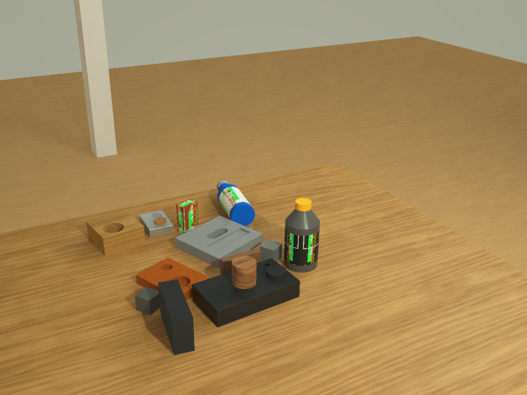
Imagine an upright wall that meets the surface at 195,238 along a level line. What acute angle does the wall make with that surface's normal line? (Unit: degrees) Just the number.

0

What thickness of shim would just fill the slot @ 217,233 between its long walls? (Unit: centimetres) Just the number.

2

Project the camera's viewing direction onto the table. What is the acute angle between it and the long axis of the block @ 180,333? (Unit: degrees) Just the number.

20

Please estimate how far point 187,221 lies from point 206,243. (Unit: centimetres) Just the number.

9

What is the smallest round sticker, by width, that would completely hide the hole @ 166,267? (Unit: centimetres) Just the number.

2

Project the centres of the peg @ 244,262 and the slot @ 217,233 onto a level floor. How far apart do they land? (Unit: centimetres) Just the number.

20

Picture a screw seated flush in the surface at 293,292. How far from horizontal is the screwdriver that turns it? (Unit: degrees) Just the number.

0

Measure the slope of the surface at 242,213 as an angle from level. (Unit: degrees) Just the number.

90

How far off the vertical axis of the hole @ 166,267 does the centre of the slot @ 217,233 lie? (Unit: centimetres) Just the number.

15

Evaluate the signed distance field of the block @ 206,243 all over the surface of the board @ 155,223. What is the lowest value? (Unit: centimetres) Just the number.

5

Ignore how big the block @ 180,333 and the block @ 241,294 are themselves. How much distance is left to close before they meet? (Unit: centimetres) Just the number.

3

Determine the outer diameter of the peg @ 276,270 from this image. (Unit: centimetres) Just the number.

4

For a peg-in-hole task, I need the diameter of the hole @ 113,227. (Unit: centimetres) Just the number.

4

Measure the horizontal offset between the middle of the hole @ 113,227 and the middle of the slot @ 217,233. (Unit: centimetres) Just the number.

21

